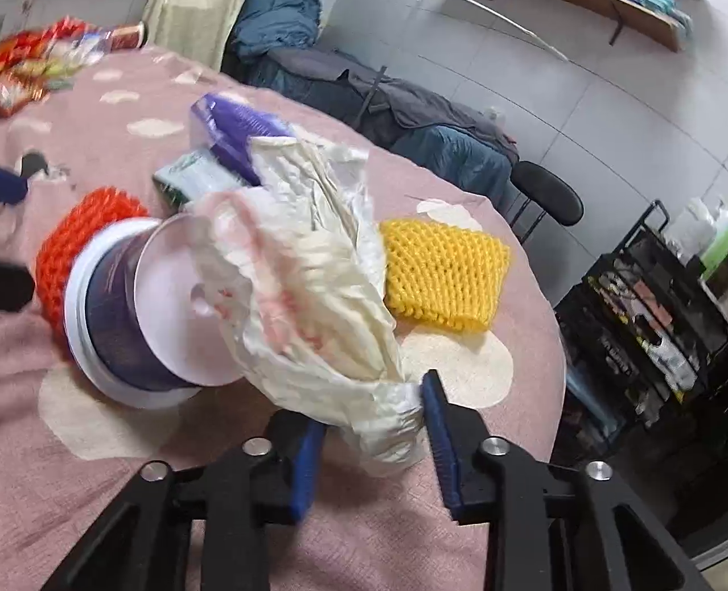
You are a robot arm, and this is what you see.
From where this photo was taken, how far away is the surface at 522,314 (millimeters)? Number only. 256
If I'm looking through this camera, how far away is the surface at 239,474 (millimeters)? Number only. 68
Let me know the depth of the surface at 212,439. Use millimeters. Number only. 121
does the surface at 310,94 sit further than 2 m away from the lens No.
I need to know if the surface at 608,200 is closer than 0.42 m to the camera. No.
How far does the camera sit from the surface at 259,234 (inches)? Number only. 3.8
